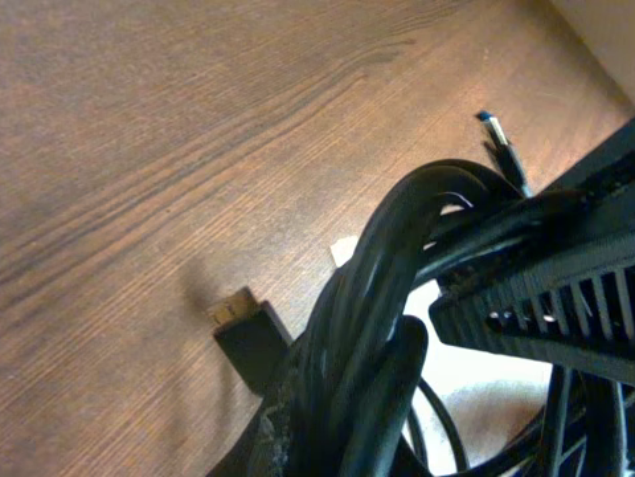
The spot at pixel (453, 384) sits 31.3 cm from the camera.
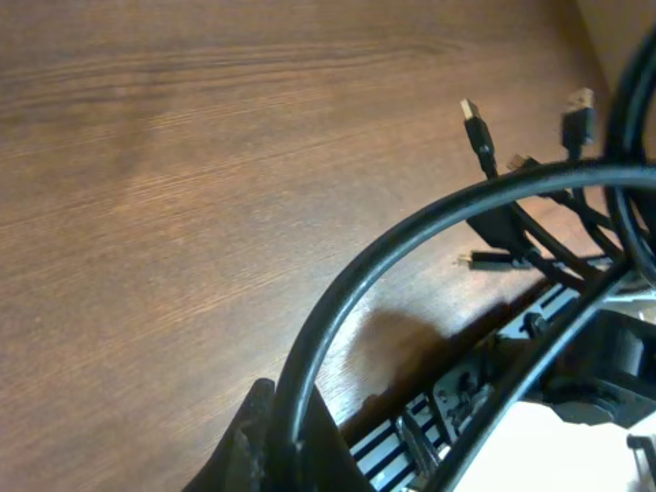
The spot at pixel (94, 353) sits 29.1 cm from the camera.
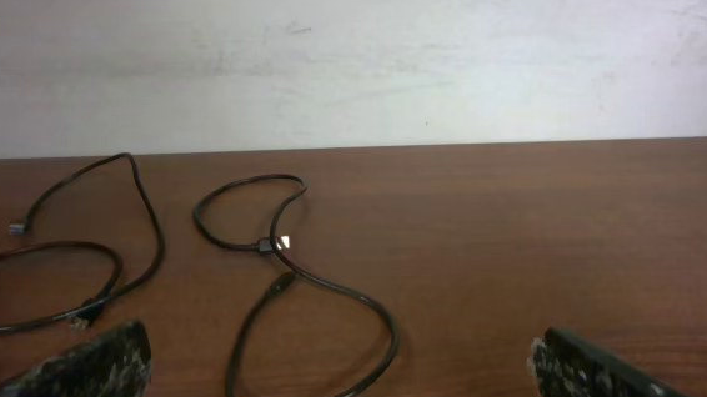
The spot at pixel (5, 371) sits 28.7 cm from the camera.
